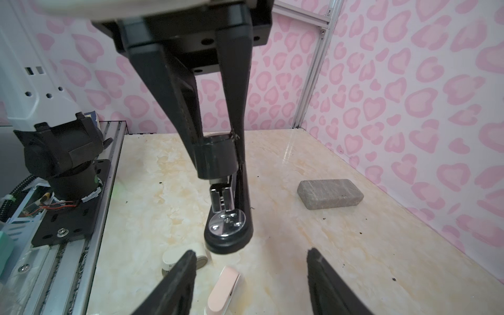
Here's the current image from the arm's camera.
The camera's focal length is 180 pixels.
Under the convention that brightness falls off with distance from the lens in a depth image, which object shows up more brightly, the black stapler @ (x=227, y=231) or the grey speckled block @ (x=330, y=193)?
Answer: the black stapler
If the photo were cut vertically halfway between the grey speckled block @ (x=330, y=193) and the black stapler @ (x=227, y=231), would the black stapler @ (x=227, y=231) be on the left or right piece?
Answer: left
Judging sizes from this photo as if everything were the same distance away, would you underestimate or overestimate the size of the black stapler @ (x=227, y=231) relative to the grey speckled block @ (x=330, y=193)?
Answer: overestimate
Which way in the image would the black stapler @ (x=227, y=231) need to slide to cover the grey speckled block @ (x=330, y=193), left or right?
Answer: right
